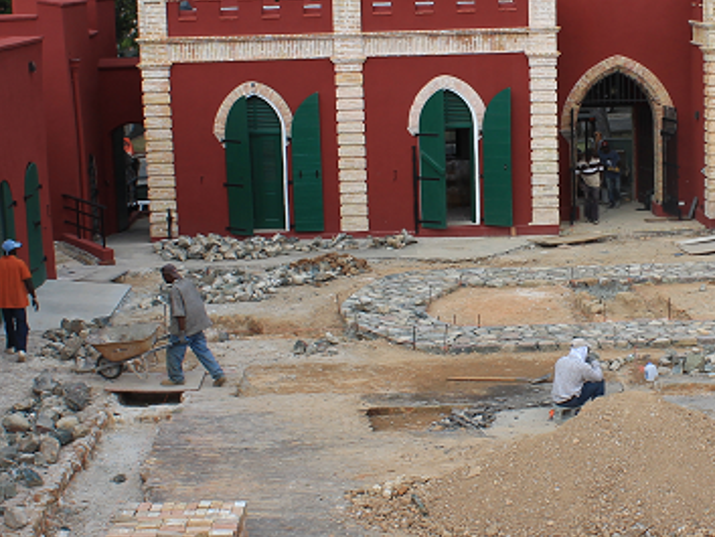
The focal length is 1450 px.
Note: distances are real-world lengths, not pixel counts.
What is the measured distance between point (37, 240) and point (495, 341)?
8247 mm

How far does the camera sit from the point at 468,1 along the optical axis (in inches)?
1111

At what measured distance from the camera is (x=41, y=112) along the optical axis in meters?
25.0

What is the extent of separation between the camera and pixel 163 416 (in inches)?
700

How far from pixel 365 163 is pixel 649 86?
6.31m

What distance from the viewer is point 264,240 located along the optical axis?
92.0 feet

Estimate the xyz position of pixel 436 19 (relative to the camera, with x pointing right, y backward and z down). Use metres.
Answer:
(1.55, -28.27, -4.88)

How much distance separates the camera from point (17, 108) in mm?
23380

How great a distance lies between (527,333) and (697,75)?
436 inches

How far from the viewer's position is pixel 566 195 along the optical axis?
3029cm

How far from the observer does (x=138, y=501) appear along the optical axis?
14784 mm

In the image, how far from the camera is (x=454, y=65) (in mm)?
28499

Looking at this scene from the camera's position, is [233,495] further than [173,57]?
No

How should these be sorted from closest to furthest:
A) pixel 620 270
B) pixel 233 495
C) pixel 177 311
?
pixel 233 495 < pixel 177 311 < pixel 620 270

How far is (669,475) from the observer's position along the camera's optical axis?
44.0ft

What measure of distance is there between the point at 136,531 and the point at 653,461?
4.73 metres

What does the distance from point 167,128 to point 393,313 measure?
29.4 feet

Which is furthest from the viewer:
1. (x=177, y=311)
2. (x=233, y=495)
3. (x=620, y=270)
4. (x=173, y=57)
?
(x=173, y=57)

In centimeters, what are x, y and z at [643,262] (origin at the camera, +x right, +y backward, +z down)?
(503, -2514, -10)

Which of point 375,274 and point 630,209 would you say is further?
point 630,209

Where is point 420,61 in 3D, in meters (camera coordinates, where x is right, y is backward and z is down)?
(1.24, -28.45, -4.06)

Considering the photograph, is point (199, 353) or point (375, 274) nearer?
point (199, 353)

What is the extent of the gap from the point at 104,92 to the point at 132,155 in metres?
3.22
